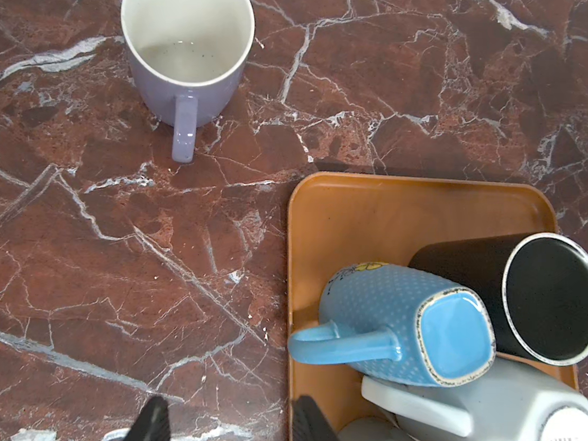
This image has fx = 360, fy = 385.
- point (305, 391) camera depth: 30.1cm
- measured depth of point (184, 377): 27.2cm
- camera depth of the lilac mug at (186, 40): 29.5cm
- point (433, 159) vs point (54, 83) nearer camera: point (54, 83)
- estimated depth of point (272, 418): 29.2cm
- camera depth of point (490, 88): 41.2cm
